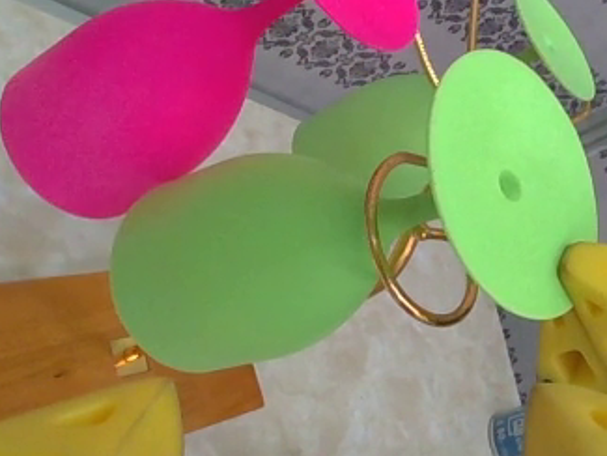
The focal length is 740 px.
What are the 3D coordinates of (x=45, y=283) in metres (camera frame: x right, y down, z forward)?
(-0.164, 0.034, 0.487)

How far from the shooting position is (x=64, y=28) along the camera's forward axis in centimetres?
60.5

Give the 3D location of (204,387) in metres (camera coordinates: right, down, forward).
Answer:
(-0.070, 0.113, 0.545)

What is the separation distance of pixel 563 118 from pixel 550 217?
1.33 inches

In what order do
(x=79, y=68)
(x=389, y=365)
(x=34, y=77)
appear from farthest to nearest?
(x=389, y=365), (x=34, y=77), (x=79, y=68)

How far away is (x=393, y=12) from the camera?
0.842 feet

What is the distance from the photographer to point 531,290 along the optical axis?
0.629 feet

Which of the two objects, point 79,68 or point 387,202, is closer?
point 387,202

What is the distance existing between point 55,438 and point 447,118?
0.131 metres

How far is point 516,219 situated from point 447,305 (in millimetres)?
678

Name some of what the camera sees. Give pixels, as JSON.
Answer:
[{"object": "pink glass", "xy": [139, 107]}]

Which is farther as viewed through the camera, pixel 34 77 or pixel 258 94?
pixel 258 94

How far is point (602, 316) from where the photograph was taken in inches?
7.68

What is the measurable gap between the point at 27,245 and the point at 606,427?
485 millimetres

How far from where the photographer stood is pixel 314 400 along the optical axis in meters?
0.648

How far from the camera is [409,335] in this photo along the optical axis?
2.576 ft

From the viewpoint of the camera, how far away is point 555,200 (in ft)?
0.687

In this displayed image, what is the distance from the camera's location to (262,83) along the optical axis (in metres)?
0.788
